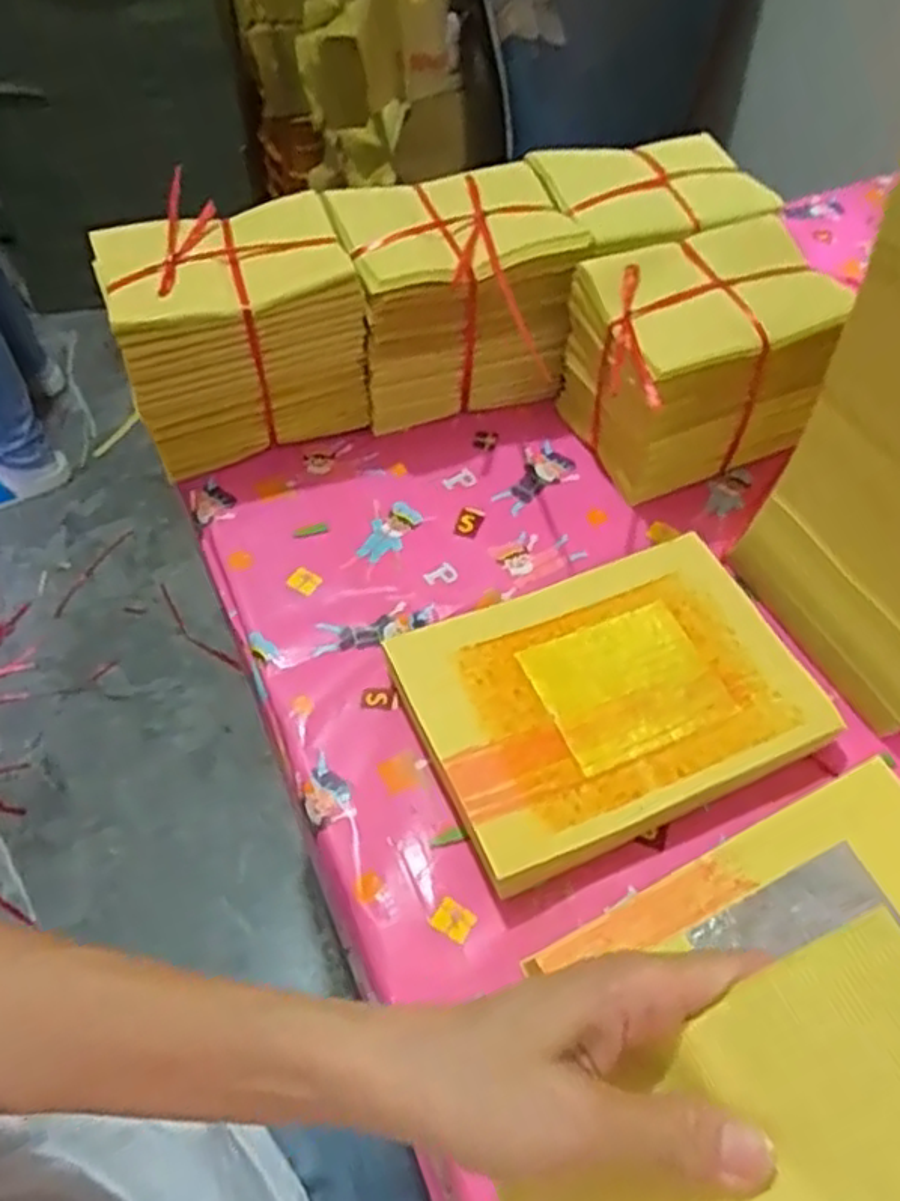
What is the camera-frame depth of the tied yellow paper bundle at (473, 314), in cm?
66.4
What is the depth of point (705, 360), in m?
0.57
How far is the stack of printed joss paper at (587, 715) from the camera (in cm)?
52.9
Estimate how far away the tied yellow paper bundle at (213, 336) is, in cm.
64.0
